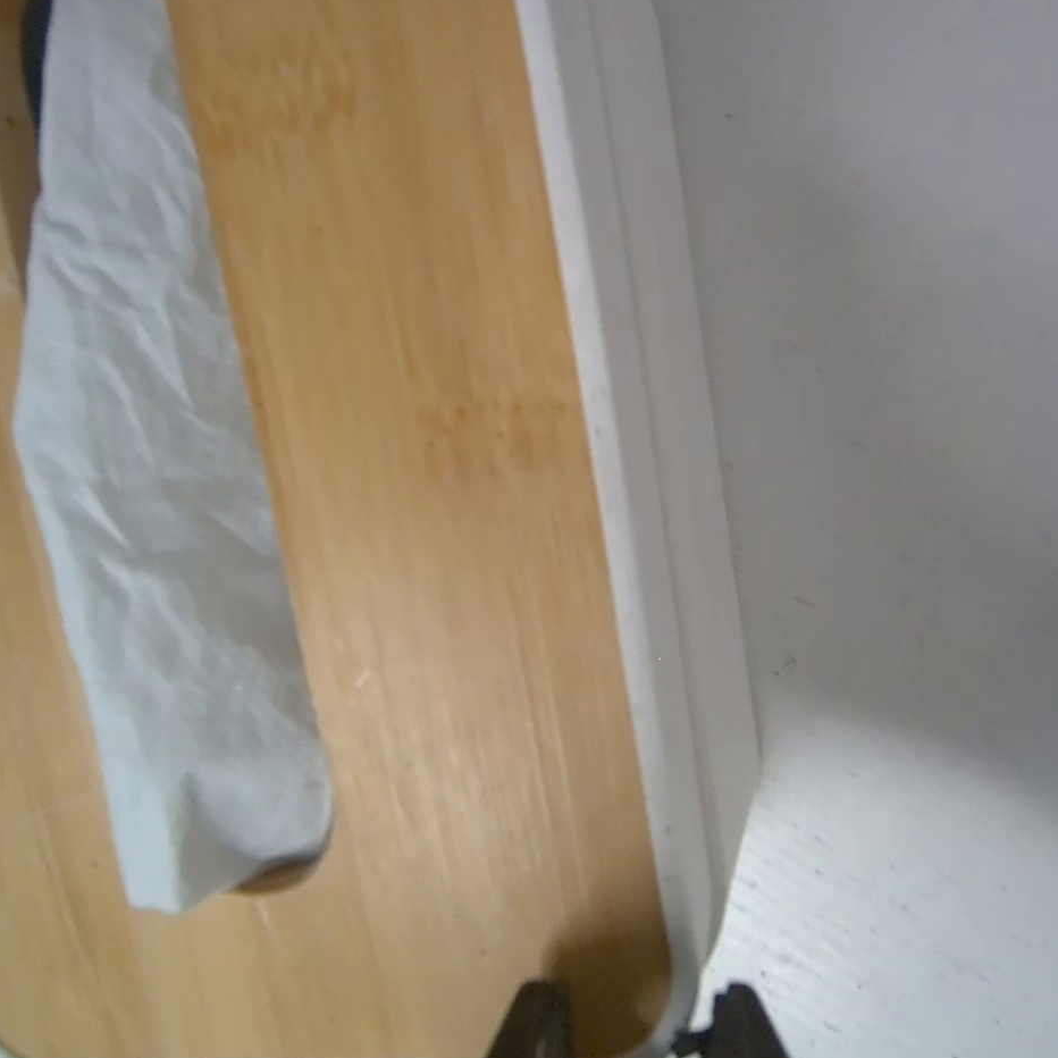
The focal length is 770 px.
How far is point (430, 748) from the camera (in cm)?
9.5
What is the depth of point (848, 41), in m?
0.149
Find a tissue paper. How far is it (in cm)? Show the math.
Location: (134, 406)
Opposite edges: (16, 446), (248, 396)
Size in pixels = sqrt((248 - 16)^2 + (446 - 396)^2) = 237 px
Real size ≈ 3.0 cm
Depth = focal length * real size / size in pixels = 770 * 3.0 / 237 = 9.7 cm
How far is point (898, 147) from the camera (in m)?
0.149
